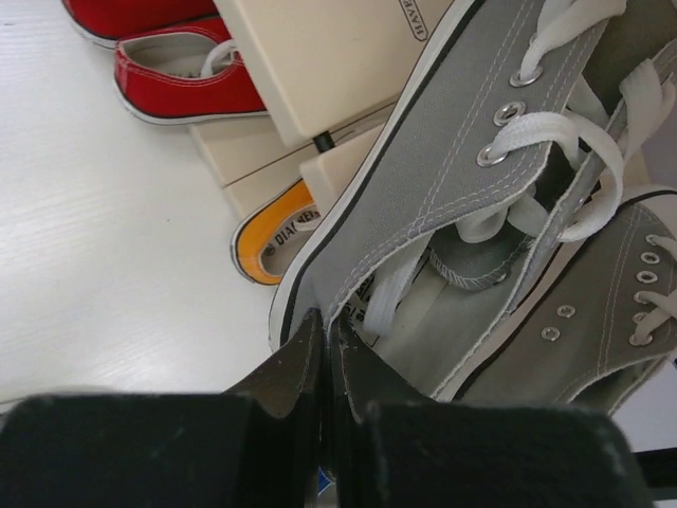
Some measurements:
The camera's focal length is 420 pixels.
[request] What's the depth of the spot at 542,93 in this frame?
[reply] roughly 4.9 inches
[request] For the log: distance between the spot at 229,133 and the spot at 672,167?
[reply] roughly 14.8 inches
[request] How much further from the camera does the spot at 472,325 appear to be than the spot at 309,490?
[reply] roughly 3.4 inches
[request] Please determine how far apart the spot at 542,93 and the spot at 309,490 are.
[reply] roughly 4.9 inches
